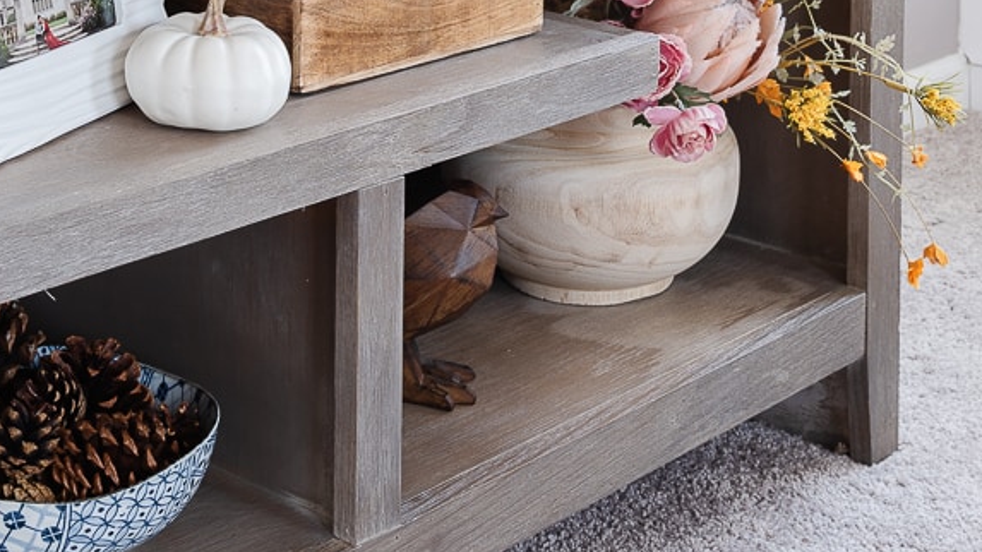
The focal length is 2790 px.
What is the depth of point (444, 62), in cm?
201.3
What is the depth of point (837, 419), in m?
2.47
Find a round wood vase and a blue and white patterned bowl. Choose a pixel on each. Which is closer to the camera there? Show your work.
Round wood vase: at (604, 210), depth ≈ 232.2 cm
Blue and white patterned bowl: at (47, 522), depth ≈ 188.5 cm
Comparison: 188.5 < 232.2
Closer to the camera: blue and white patterned bowl
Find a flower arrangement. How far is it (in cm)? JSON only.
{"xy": [730, 0], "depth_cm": 229.2}
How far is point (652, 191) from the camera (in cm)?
232.3
